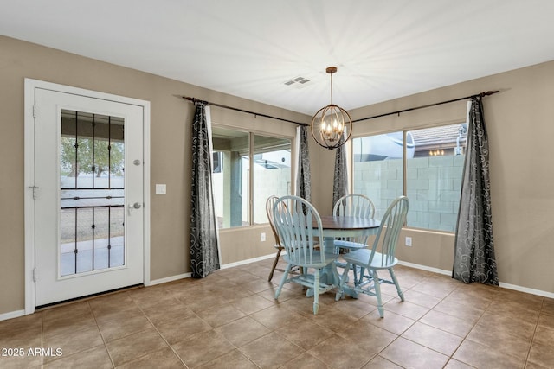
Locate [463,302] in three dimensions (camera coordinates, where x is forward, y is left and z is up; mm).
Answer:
(2654, -1820, -1157)

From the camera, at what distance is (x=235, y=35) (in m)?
2.41

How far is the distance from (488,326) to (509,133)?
84.7 inches

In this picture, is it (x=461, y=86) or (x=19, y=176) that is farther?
(x=461, y=86)

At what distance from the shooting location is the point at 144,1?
76.6 inches

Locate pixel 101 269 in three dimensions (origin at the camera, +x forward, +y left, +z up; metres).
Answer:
(2.86, 1.85, -0.89)

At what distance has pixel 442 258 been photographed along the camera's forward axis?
3.57m

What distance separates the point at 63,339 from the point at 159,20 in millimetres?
2571

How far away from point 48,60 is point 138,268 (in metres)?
2.28

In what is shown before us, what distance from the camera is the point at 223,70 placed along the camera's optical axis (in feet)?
10.2

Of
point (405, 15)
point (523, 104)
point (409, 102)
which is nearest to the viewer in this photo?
point (405, 15)

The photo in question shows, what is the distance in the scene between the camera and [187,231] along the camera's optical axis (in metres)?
3.48

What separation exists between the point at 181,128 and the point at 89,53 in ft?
3.78

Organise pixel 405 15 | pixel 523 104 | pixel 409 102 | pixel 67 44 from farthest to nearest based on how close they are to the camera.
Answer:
pixel 409 102
pixel 523 104
pixel 67 44
pixel 405 15

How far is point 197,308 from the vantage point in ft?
8.38

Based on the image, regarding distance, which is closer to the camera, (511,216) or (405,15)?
(405,15)

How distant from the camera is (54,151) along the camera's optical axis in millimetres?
2605

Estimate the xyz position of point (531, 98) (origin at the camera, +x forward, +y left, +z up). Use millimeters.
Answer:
(2959, -2764, 942)

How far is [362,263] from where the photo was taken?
251 centimetres

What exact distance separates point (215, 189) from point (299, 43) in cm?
225

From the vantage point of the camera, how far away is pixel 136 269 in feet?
10.1

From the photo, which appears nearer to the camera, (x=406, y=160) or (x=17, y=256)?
(x=17, y=256)

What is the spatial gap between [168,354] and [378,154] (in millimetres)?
3913
